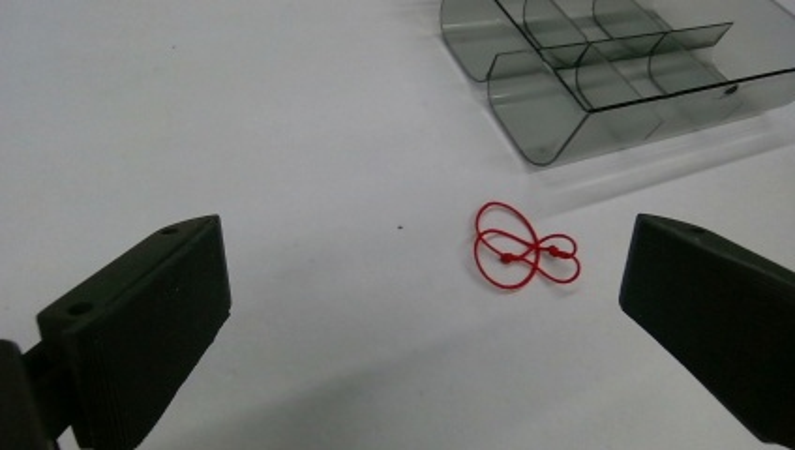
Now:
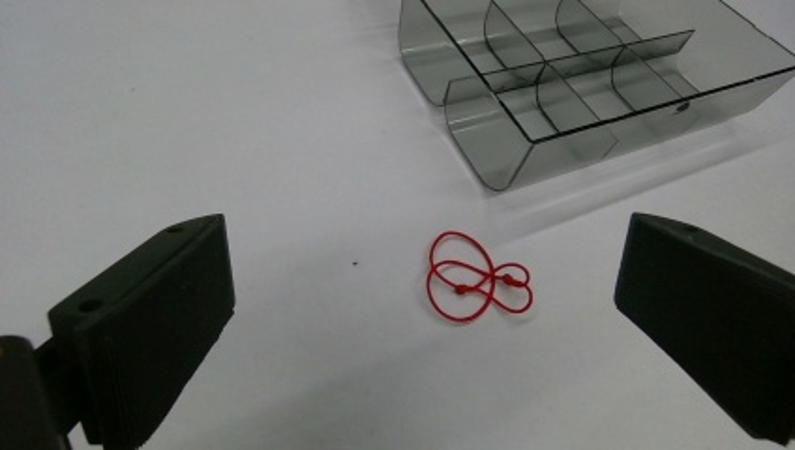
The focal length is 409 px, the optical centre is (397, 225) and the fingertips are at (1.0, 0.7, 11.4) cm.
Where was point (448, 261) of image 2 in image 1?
[493, 230]
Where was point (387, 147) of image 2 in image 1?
[429, 118]
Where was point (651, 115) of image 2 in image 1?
[700, 95]
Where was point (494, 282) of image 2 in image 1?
[538, 253]
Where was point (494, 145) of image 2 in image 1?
[538, 121]
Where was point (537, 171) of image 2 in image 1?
[579, 149]
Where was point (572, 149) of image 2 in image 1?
[612, 131]
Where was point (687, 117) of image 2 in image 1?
[731, 102]
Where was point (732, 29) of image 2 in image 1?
[772, 21]
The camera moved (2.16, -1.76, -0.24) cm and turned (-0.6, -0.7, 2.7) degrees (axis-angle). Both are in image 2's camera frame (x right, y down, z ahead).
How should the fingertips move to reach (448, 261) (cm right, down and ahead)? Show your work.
In image 1: (493, 230)
Lens distortion: small
With the camera's turn undone = (493, 230) rotated by (0.6, 0.7, -2.7) degrees = (498, 221)
Shift in x = 498 - 448 = 50 px
Pixels from centre = 498 - 397 = 101 px
Depth = (focal length * move right - pixels from centre * move ahead) / shift = (409 * 2.16 - 101 * (-0.24)) / 50 = (883.44 - (-24.24)) / 50 = 907.68 / 50 = 18.2 cm
Right of the camera = (x - centre x) * depth / focal length = (448 - 397) * 18.2 / 409 = 2.3 cm
Down from the camera = (y - centre y) * depth / focal length = (261 - 225) * 18.2 / 409 = 1.6 cm
Offset = (right, down, depth) - fingertips = (2.3, 1.6, 18.2) - (1.0, 0.7, 11.4) = (1.3, 0.9, 6.8) cm
Between the fingers? no
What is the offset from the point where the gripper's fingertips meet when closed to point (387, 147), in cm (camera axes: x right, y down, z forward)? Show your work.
In image 1: (429, 118)
Lens distortion: small
With the camera's turn undone = (429, 118) rotated by (0.6, 0.7, -2.7) degrees = (429, 112)
Shift in x = 429 - 387 = 42 px
Pixels from centre = 429 - 397 = 32 px
Depth = (focal length * move right - pixels from centre * move ahead) / shift = (409 * 2.16 - 32 * (-0.24)) / 42 = (883.44 - (-7.68)) / 42 = 891.12 / 42 = 21.2 cm
Right of the camera = (x - centre x) * depth / focal length = (387 - 397) * 21.2 / 409 = -0.5 cm
Down from the camera = (y - centre y) * depth / focal length = (147 - 225) * 21.2 / 409 = -4.0 cm
Offset = (right, down, depth) - fingertips = (-0.5, -4.0, 21.2) - (1.0, 0.7, 11.4) = (-1.5, -4.7, 9.8) cm
Between the fingers? no
